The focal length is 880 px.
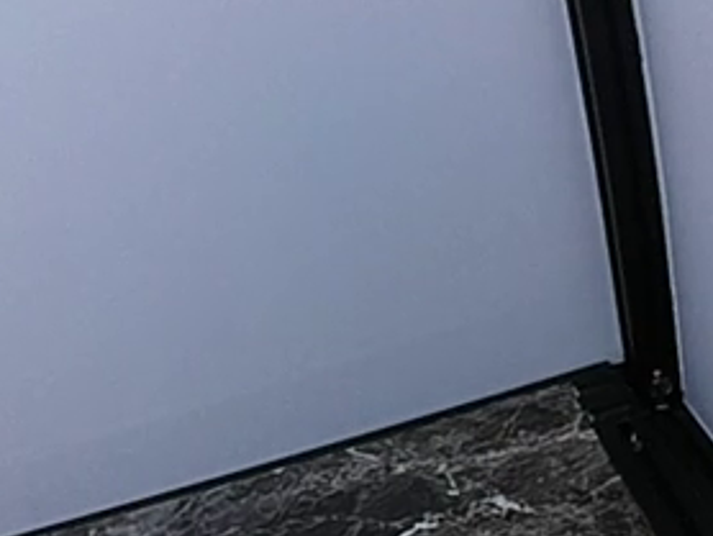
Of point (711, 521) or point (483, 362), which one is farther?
point (483, 362)

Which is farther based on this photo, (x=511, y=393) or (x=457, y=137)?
(x=511, y=393)

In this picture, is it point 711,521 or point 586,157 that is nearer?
point 711,521

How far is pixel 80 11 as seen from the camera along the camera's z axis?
1.510 feet

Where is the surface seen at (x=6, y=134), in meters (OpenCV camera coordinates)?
(-0.203, -0.079, 0.481)

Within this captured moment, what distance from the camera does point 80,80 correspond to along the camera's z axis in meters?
0.475

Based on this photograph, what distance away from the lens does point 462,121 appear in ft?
1.649

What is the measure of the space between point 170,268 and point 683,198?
0.983 ft

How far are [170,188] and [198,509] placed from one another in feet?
0.633

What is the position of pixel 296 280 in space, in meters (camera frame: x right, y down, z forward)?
(-0.036, 0.008, 0.531)

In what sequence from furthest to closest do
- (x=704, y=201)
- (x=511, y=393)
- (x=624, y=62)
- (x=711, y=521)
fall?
(x=511, y=393) → (x=624, y=62) → (x=704, y=201) → (x=711, y=521)

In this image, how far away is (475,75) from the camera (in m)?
0.492

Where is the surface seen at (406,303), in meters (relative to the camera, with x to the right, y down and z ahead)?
(0.031, 0.022, 0.543)

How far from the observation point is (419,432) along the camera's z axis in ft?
1.740

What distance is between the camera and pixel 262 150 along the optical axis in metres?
0.499

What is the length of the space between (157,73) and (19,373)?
0.210 metres

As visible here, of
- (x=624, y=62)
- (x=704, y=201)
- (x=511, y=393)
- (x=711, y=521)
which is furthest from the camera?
(x=511, y=393)

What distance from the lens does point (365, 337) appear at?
0.549 m

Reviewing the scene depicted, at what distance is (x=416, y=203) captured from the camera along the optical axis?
0.519 metres

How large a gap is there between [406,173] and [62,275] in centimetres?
21.5

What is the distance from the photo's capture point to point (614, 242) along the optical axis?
0.518 metres

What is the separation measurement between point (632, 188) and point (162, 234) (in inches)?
10.92

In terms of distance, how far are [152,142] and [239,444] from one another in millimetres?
205
